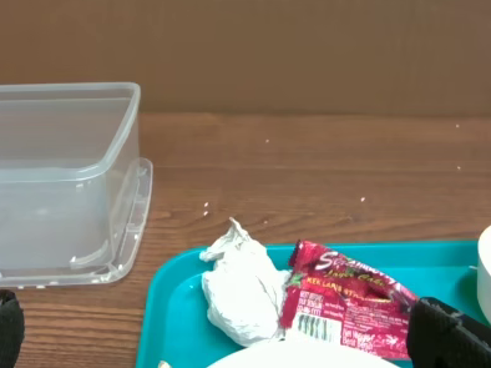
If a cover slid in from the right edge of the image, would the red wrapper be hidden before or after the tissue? before
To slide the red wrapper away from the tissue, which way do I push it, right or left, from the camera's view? right
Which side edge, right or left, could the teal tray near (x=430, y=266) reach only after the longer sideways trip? left
